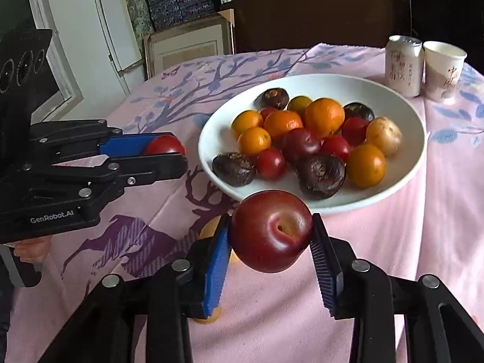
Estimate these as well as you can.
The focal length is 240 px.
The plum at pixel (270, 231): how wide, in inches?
Somewhere near 1.4 in.
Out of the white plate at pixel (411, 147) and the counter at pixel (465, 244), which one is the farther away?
The more distant is the white plate.
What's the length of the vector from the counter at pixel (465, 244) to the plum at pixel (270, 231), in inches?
Best guess: 6.9 in.
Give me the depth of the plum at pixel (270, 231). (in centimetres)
I'd estimate 9.9 cm.
